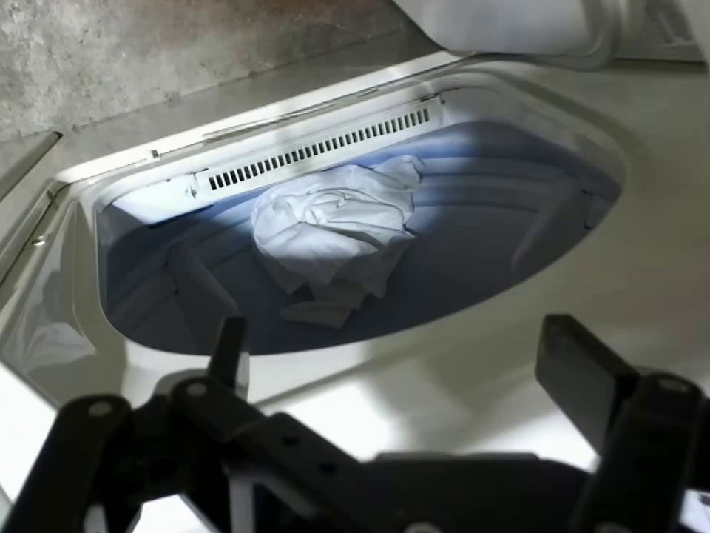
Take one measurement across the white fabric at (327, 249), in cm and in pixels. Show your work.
Actual size ≈ 22.6 cm
Opposite edges: (264, 266), (408, 229)
Size in pixels = √((408 − 264)² + (266 − 229)²) = 149 px
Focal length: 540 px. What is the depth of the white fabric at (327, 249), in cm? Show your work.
Depth = focal length × actual size ÷ size in pixels = 540 × 22.6 ÷ 149 = 81.9 cm
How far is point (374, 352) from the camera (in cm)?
33.3
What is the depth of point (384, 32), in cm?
103.5
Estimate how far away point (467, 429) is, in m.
0.30
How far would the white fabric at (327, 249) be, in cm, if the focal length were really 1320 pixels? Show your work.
Depth = focal length × actual size ÷ size in pixels = 1320 × 22.6 ÷ 149 = 200.2 cm
